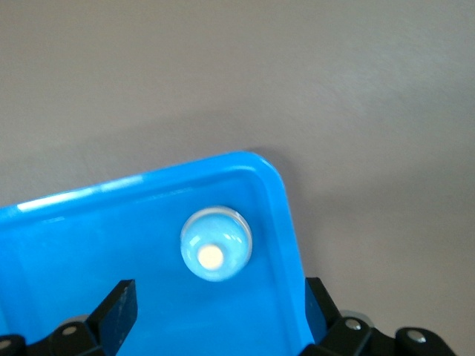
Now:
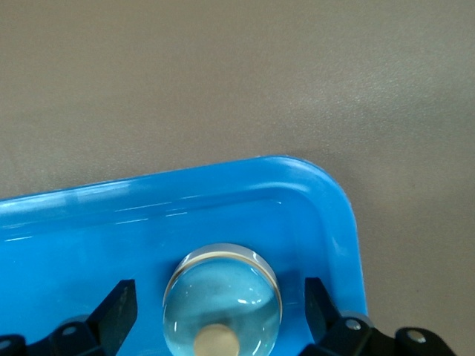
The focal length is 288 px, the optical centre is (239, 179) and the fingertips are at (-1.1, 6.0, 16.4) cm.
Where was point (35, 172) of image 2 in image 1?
[99, 170]
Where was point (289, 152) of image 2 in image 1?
[244, 149]
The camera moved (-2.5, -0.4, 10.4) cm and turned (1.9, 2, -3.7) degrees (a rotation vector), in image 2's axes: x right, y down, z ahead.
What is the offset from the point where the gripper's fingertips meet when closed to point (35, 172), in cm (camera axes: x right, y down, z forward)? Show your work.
In image 1: (99, 170)
Lens distortion: small
Without the rotation = (99, 170) rotated by (-1.9, -2, 3.7) degrees = (87, 170)
Disparity in x = 87 − 35 = 52 px
Pixels from centre = 87 − 239 = -152 px
Depth = (focal length × move right − pixels from centre × move ahead) / disparity = (288 × (-2.5) − (-152) × 10.4) / 52 = (-720 − (-1580.8)) / 52 = 860.8 / 52 = 16.6 cm
Right of the camera = (x − centre x) × depth / focal length = (35 − 239) × 16.6 / 288 = -11.8 cm
Down from the camera = (y − centre y) × depth / focal length = (172 − 179) × 16.6 / 288 = -0.4 cm
Offset = (right, down, depth) − fingertips = (-11.8, -0.4, 16.6) − (-1.1, 6.0, 16.4) = (-10.7, -6.4, 0.2) cm
If I closed now, would that point be between the fingertips? no
